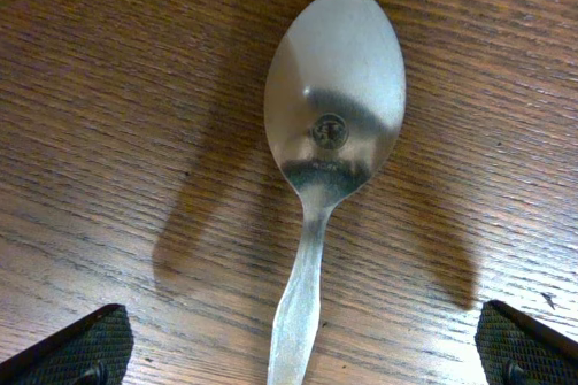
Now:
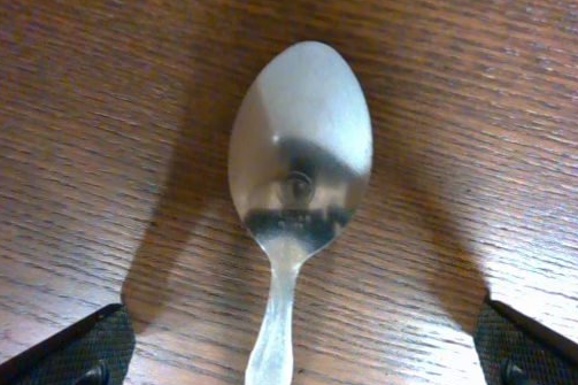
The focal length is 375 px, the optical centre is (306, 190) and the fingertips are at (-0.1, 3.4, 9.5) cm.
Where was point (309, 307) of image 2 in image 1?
[335, 259]
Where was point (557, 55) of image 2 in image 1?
out of view
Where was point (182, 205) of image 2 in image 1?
[214, 155]
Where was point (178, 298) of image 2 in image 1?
[208, 248]
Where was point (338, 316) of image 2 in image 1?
[364, 270]
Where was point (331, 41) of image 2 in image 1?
out of view
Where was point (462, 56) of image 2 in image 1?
[499, 3]
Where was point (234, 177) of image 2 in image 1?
[270, 120]
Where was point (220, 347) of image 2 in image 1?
[247, 298]
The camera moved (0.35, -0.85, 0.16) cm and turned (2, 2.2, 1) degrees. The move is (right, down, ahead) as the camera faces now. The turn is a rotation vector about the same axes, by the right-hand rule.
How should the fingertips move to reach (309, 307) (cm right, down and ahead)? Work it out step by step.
In image 1: (335, 259)
Lens distortion: small
Without the rotation = (335, 259) rotated by (-2, -2.2, -1) degrees = (322, 272)
Shift in y = 272 - 307 = -35 px
Pixels from centre = 272 - 190 = 82 px
Depth = (focal length · move down - pixels from centre · move ahead) / shift = (375 · (-0.85) - 82 · 0.16) / (-35) = (-318.75 - 13.12) / (-35) = -331.87 / (-35) = 9.5 cm
Right of the camera = (x - centre x) · depth / focal length = (309 - 306) · 9.5 / 375 = 0.1 cm
Down from the camera = (y - centre y) · depth / focal length = (307 - 190) · 9.5 / 375 = 3.0 cm
From the fingertips = (right, down, depth) - fingertips = (0.1, 3.0, 9.5) - (-0.1, 3.4, 9.5) = (0.2, -0.4, 0.0) cm
Would closing now pinch that exact spot? yes
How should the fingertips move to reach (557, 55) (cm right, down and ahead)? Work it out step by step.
In image 1: out of view, so can't triangulate
Depth ≈ 7.6 cm
Right of the camera = (x - centre x) · depth / focal length = (557 - 306) · 7.6 / 375 = 5.1 cm
Down from the camera = (y - centre y) · depth / focal length = (55 - 190) · 7.6 / 375 = -2.7 cm
From the fingertips = (right, down, depth) - fingertips = (5.1, -2.7, 7.6) - (-0.1, 3.4, 9.5) = (5.2, -6.1, -1.9) cm
Would closing now pinch that exact spot? no
